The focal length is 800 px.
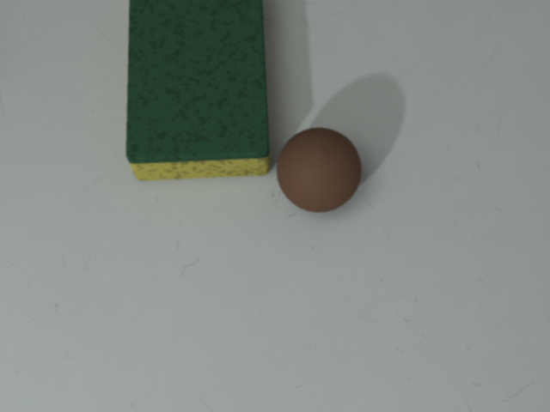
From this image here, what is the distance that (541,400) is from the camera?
354mm

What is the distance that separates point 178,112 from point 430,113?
128 millimetres

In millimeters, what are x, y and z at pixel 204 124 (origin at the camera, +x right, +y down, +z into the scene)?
(-33, -38, 373)

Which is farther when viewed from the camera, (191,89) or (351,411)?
(191,89)

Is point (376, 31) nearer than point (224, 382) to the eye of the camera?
No

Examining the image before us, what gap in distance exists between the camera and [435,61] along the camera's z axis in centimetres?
41.6

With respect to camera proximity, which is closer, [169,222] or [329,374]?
[329,374]

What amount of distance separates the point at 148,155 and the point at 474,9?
19.5cm

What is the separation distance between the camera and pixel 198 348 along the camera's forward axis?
36.3 cm

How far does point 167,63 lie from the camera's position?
0.38 meters

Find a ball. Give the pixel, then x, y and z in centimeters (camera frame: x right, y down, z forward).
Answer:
(319, 170), at (2.0, -1.6, 35.3)

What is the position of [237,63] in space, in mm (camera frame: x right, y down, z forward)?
(-18, -69, 384)

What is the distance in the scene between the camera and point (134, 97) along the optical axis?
0.38 meters

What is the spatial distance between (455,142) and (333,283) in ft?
0.32

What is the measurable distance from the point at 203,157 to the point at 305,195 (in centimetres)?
5.1

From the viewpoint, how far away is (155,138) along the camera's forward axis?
370 mm

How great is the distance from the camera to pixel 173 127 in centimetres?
37.2

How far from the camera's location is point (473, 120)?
0.40 metres
